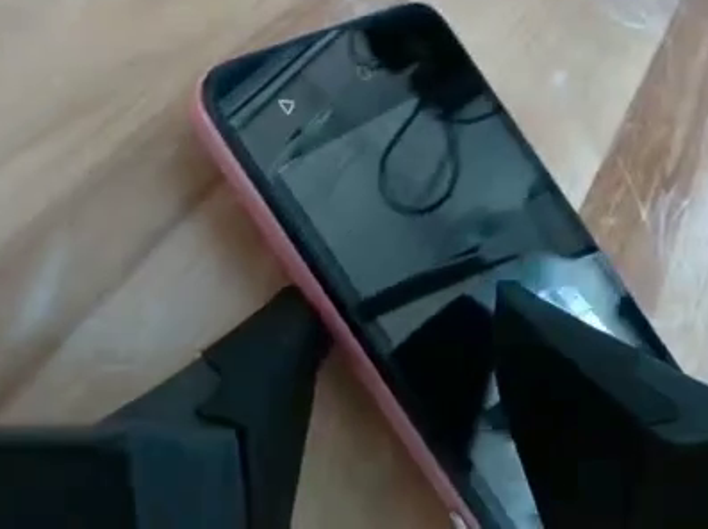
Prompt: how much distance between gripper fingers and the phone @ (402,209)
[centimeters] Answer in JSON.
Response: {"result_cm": 2.2}

